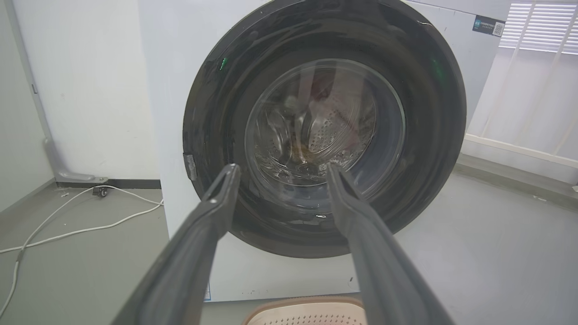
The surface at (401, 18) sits 12.3 inches from the camera.
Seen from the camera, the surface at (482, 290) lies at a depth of 26.0 inches.
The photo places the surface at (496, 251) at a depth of 32.0 inches.
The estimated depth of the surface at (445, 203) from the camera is 42.8 inches.
